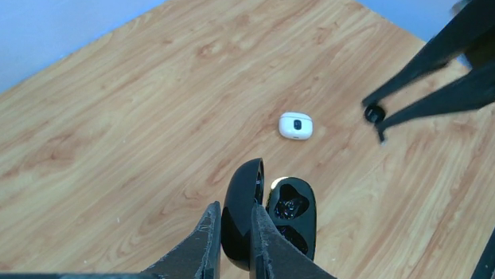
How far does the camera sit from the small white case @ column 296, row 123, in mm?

543

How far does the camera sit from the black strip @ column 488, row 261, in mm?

489

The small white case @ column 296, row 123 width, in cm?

5.4

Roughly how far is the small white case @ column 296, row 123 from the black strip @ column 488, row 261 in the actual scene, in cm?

34.1

